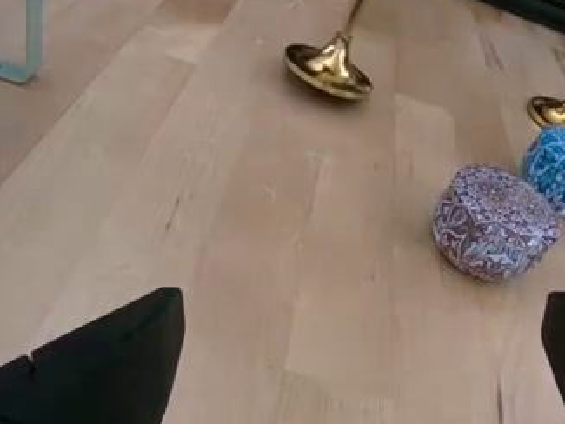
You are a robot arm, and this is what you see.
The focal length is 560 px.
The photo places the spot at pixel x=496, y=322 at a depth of twenty-nine centimetres.
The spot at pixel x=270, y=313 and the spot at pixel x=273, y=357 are two centimetres apart.
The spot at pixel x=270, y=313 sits twenty-five centimetres from the camera.
